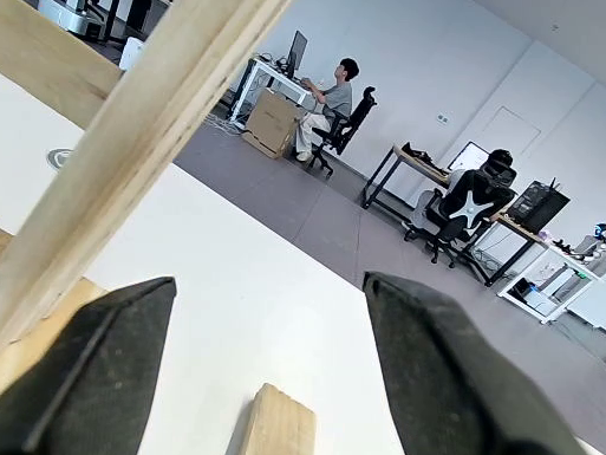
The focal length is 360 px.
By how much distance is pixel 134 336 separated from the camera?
72 millimetres

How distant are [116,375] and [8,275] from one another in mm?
90

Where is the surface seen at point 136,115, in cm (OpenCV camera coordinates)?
(-5.1, -3.4, 10.8)

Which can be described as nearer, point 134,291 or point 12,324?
point 134,291

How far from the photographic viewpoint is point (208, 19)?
0.10m

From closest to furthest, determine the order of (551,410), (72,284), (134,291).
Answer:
(551,410) → (134,291) → (72,284)

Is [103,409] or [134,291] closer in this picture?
[103,409]

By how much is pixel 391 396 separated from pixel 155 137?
0.10 m

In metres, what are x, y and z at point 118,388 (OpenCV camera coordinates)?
(-0.035, 0.030, 0.064)

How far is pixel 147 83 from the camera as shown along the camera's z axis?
106 millimetres

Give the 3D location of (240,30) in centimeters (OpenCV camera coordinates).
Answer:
(-1.8, -5.7, 10.6)

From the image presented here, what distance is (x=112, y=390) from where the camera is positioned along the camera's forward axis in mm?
62

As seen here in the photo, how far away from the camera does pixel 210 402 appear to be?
0.671 ft

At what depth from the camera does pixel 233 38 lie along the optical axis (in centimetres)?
10.6

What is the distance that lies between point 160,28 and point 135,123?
1.09 inches

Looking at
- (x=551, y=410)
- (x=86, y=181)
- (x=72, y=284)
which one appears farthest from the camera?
(x=72, y=284)

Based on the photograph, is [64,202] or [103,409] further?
[64,202]

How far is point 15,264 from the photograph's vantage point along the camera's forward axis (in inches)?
4.71

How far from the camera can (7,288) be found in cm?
12.2

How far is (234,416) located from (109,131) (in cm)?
17.2

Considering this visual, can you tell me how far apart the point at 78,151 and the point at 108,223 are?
29mm

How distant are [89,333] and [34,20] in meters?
0.13

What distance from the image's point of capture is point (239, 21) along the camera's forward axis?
10.4 centimetres
